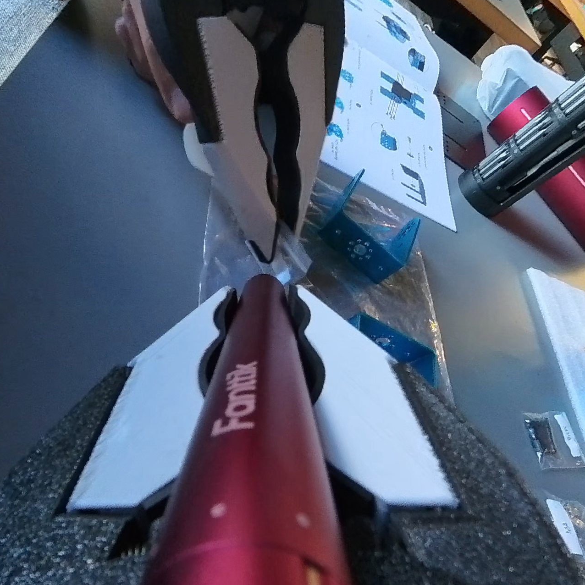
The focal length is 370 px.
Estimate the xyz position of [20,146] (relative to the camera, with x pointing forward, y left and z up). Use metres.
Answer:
(0.177, 0.133, 0.069)

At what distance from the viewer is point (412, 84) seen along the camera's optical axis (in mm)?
437

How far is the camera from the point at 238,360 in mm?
80

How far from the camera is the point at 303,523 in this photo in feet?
0.145

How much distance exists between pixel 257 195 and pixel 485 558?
15.3 cm

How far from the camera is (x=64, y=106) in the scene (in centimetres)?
20.2

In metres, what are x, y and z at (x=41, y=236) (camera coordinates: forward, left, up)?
(0.160, 0.113, 0.024)

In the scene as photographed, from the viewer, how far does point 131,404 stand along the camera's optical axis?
78 mm

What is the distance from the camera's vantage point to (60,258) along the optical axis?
0.160 meters

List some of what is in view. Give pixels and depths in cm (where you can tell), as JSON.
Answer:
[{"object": "red electric screwdriver", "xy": [245, 483], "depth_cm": 4.7}, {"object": "red cylinder", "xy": [570, 173]}]

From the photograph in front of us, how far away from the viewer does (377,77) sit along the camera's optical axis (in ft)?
1.330

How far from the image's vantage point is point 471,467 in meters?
0.068
